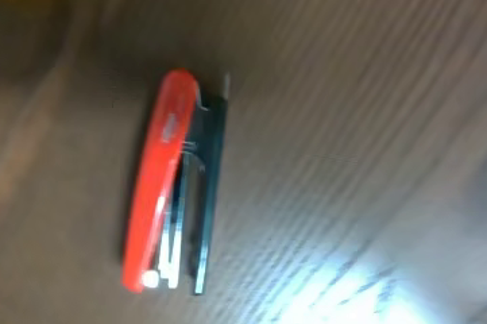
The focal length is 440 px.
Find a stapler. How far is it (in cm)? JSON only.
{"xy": [189, 114], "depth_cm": 18.5}
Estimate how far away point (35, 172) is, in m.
0.219
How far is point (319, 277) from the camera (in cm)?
21.9
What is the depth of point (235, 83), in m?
0.202
